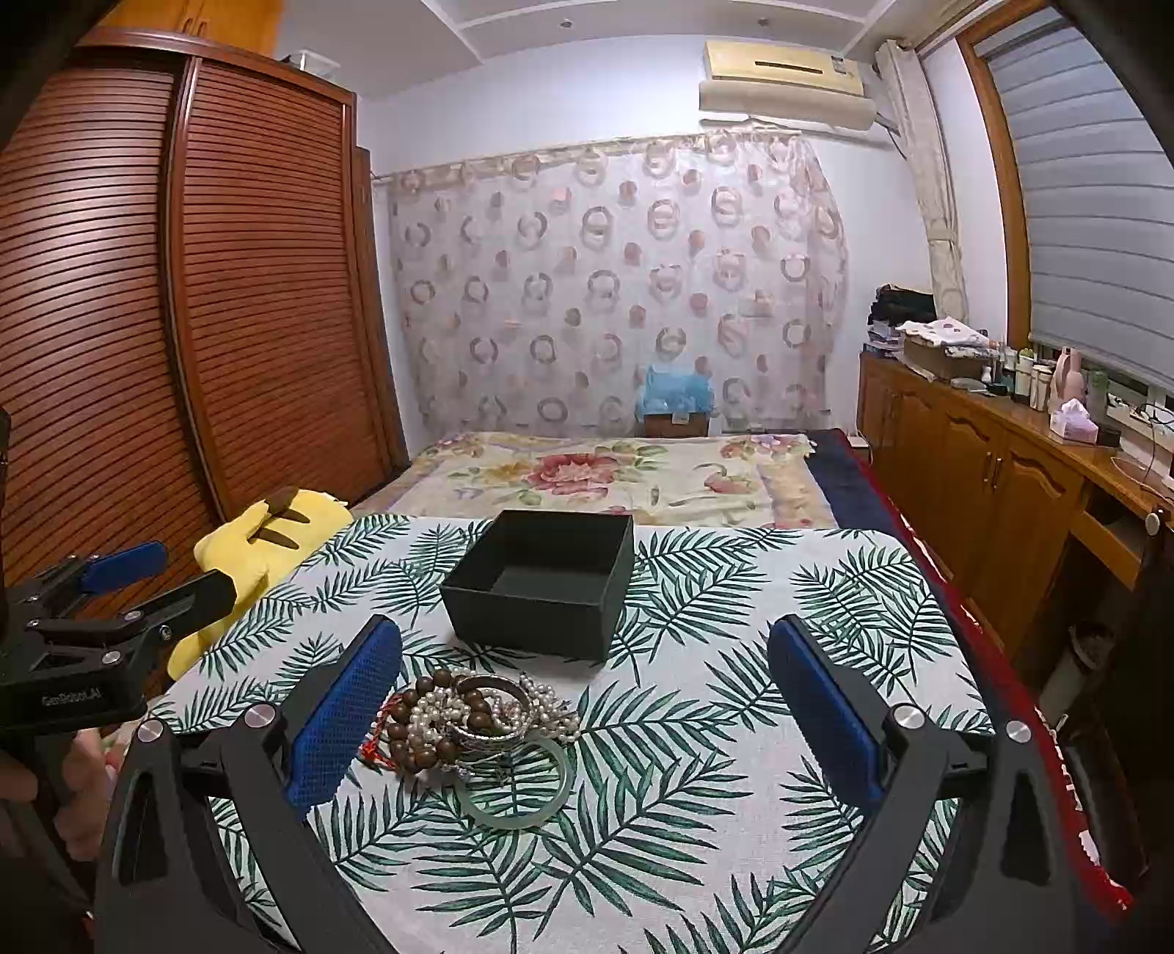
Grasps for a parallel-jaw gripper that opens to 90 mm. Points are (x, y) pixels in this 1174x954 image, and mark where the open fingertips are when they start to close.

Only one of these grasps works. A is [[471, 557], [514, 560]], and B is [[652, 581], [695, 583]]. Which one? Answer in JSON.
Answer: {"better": "A", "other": "misses"}

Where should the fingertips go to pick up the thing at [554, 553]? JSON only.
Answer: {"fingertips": [[600, 581], [643, 584]]}

